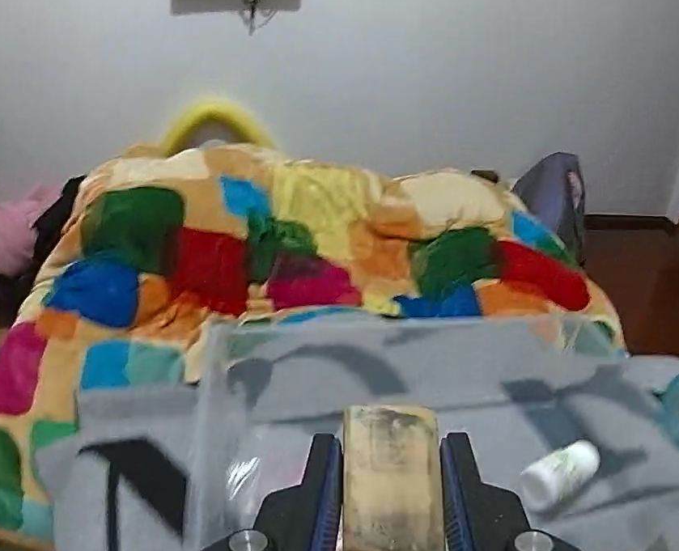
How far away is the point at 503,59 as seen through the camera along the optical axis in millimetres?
1650

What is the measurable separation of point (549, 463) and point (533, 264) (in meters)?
0.538

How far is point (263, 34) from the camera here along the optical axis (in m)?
1.473

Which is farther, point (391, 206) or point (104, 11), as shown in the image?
point (104, 11)

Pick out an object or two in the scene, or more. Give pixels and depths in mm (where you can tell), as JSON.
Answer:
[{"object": "clear plastic box", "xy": [378, 353]}, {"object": "small white bottle", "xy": [560, 470], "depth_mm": 250}, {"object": "tan rectangular block", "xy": [392, 484], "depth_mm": 105}]

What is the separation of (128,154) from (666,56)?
7.042ft

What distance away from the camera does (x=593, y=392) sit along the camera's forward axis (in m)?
0.354

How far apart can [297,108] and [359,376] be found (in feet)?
4.810

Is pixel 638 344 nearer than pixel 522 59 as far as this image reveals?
Yes

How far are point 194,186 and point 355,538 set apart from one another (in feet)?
2.330

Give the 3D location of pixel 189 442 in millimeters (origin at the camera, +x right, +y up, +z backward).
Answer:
(-99, -106, -300)

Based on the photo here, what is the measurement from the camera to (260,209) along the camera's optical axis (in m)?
0.806

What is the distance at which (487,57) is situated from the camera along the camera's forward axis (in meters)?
1.640

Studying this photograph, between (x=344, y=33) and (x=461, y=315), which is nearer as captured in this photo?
(x=461, y=315)

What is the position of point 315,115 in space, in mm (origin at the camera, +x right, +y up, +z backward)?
(-91, 553, -1658)

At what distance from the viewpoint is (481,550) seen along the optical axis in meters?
0.072

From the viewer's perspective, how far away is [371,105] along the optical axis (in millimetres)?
1675

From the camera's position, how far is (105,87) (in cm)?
143.4
